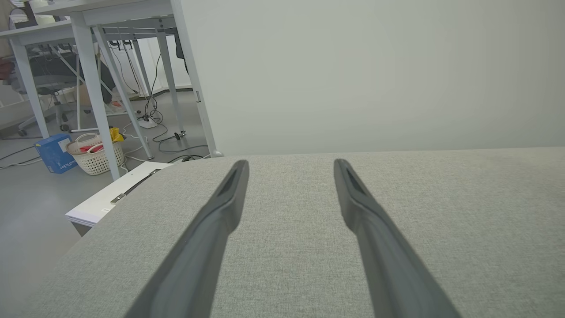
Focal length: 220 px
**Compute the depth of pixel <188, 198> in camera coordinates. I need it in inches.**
14

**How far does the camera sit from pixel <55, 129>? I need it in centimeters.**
196

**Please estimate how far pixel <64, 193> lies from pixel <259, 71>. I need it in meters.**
1.32

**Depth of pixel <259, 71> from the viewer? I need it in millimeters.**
613

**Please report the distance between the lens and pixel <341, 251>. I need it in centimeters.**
24

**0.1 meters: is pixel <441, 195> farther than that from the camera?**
Yes

